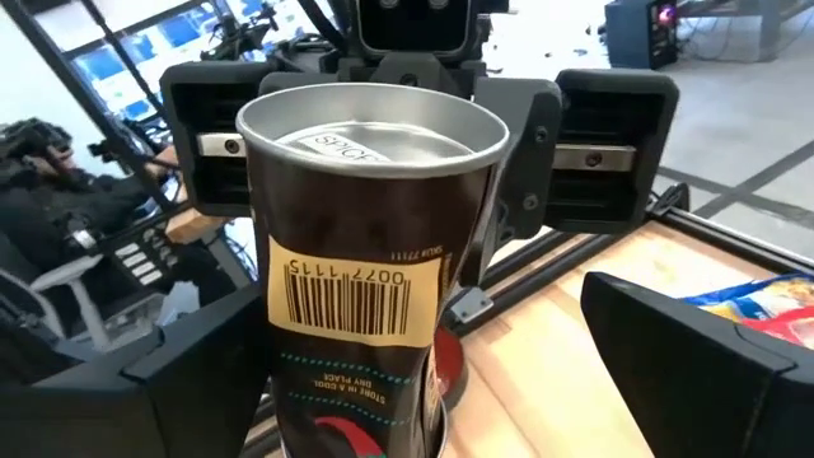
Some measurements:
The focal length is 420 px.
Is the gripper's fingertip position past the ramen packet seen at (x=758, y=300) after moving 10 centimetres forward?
no
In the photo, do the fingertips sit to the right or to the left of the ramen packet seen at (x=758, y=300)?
left
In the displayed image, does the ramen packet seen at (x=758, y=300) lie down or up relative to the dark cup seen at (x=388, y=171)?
down
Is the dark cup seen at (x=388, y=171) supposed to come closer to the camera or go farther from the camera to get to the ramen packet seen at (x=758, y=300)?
farther
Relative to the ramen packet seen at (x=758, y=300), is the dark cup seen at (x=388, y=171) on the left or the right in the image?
left
